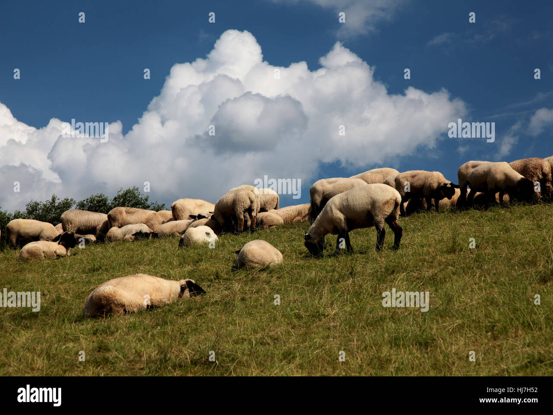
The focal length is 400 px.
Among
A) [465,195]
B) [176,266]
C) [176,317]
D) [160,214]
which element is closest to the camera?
[176,317]

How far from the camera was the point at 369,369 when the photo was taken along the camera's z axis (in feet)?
15.1

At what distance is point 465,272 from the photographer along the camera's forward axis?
7490 millimetres

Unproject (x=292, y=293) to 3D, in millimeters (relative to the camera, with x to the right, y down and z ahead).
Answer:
(311, 1617, 7468)

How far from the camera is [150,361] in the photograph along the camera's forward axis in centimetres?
514

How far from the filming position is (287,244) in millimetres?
12296

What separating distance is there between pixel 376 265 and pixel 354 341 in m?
3.28

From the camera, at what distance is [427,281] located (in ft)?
24.1

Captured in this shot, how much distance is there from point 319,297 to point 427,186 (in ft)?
35.5

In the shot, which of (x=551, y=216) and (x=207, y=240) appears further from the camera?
(x=207, y=240)

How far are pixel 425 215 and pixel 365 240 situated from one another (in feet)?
15.2

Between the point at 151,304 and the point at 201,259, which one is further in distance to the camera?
the point at 201,259

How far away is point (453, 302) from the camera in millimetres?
6184

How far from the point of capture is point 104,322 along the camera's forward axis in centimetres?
666

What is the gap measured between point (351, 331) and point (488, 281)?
2844 millimetres

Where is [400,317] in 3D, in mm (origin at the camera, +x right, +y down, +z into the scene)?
(1849, 1639, 5893)

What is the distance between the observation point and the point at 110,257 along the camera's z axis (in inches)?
490

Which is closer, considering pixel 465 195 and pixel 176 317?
pixel 176 317

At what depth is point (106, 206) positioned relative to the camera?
1399 inches

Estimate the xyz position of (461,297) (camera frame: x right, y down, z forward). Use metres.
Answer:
(2.94, 1.42, 6.28)

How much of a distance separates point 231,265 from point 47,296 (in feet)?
13.6

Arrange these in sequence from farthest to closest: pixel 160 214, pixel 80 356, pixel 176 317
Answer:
pixel 160 214, pixel 176 317, pixel 80 356

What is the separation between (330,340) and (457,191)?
14.9m
